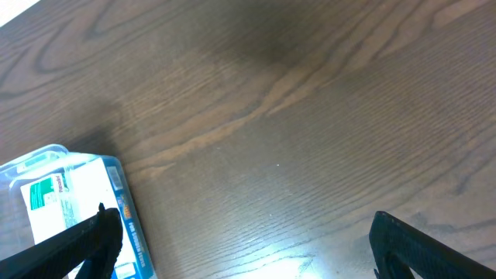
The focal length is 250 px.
Prompt: Side of the container at (x=57, y=181) with respect to the end effector: left or right? Reply in plain English.
Response: Left, as far as I can tell.

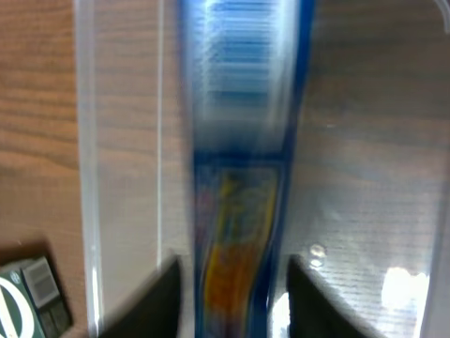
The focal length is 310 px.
Prompt: Side of the green box at (x=22, y=309) with respect to the end effector: left or right? Reply in plain English.
Response: Left, as far as I can tell.

